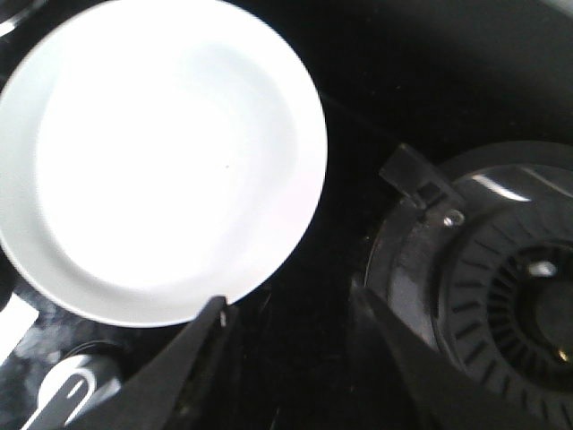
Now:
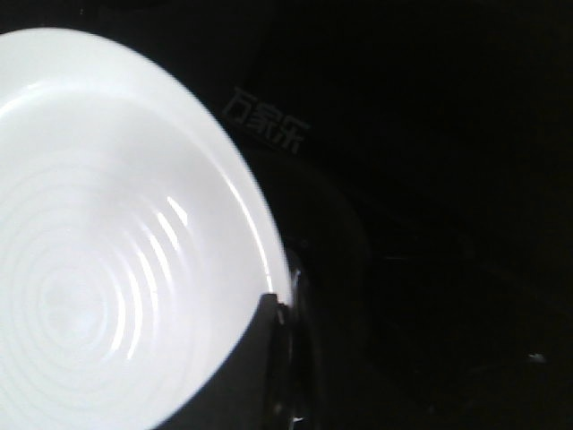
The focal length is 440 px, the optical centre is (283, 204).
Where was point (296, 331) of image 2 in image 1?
on the gripper
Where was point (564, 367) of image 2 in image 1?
out of view
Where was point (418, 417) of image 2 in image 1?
on the gripper
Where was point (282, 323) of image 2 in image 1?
on the gripper
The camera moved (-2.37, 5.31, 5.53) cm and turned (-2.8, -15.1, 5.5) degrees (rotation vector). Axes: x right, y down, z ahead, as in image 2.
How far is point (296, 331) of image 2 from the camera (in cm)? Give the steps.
Match in image 1: it moves with the camera, so can't triangulate
Estimated depth ≈ 10.0 cm
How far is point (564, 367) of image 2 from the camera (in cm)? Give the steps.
Match in image 1: out of view, so can't triangulate
Estimated depth ≈ 16.7 cm
